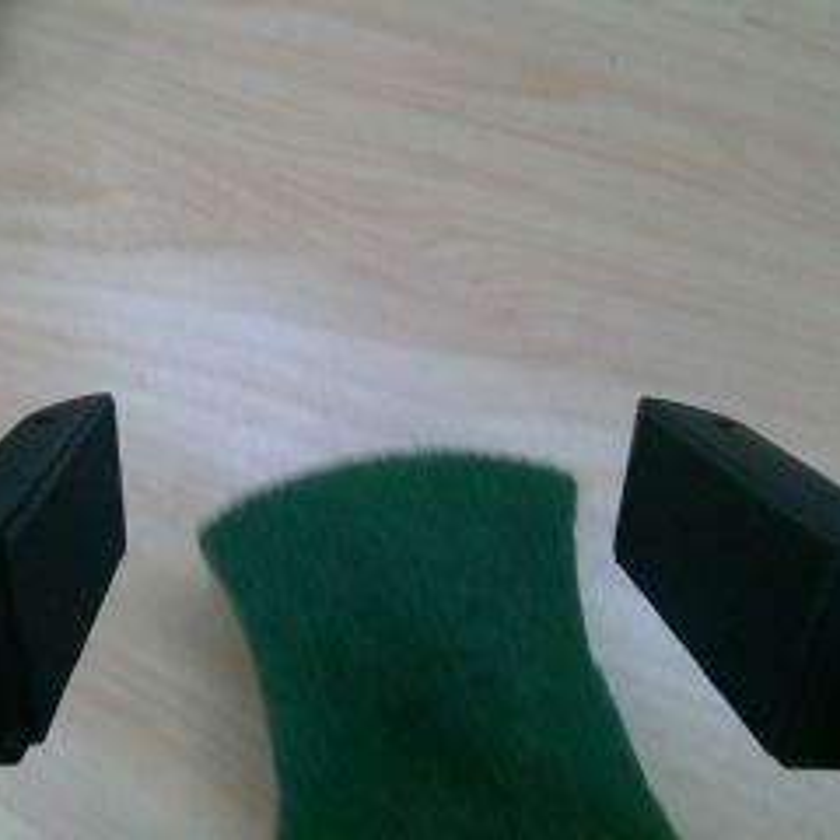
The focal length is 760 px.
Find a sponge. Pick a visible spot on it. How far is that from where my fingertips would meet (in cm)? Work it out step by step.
Where the fingertips would meet: pixel (370, 464), depth: about 11.2 cm
Sponge: pixel (390, 565), depth: about 14.2 cm
Ahead = object depth - fingertip depth = 14.2 - 11.2 = 3.0 cm
Right of the fingertips: about 0.6 cm
Down from the fingertips: about 2.1 cm
Distance = sqrt(ahead^2 + right^2 + down^2) = sqrt(3.0^2 + 0.6^2 + 2.1^2) = 3.7 cm
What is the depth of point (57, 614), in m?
0.081
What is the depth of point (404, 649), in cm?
13.6
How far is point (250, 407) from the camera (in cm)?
19.2
